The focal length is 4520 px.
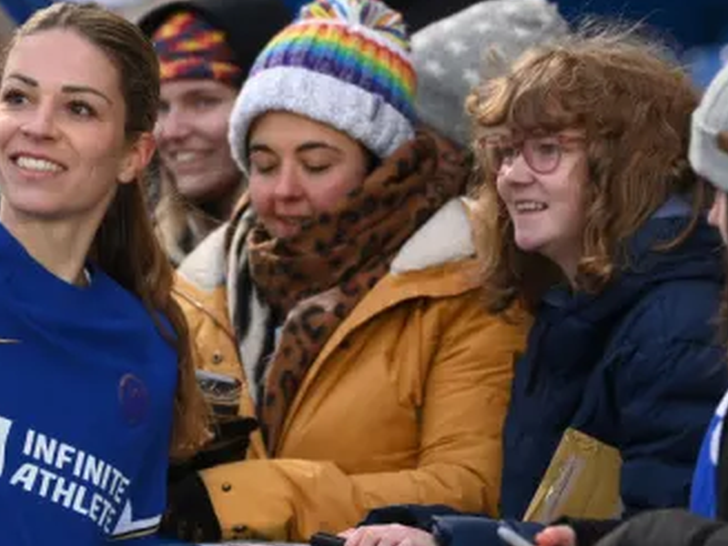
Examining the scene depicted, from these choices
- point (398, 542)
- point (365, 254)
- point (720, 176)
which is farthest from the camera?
point (365, 254)

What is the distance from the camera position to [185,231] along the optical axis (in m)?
10.7

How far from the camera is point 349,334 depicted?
890cm

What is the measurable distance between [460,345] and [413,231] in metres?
0.36

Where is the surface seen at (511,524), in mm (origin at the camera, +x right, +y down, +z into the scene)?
(234, 400, 7179)

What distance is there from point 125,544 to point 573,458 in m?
0.85

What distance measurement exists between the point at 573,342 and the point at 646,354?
10.9 inches

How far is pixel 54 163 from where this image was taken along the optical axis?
7478 mm

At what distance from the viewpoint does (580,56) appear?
8.38m

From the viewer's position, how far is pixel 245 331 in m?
9.46

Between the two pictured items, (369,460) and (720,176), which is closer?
(720,176)

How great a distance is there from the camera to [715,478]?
657 cm

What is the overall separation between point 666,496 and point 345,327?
1.46 m

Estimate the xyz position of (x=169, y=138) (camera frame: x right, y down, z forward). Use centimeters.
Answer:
(-46, -32, 1063)

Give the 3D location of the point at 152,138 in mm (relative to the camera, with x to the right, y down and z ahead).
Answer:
(-371, -235, 7911)

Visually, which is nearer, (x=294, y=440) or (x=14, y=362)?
(x=14, y=362)

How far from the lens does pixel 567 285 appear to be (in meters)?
8.40

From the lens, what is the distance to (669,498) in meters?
7.56

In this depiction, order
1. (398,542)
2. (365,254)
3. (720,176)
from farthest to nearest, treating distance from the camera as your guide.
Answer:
(365,254), (398,542), (720,176)

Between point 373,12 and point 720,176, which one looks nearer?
point 720,176

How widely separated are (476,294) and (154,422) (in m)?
1.57

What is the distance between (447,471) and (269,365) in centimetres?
64

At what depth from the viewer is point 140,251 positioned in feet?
25.8
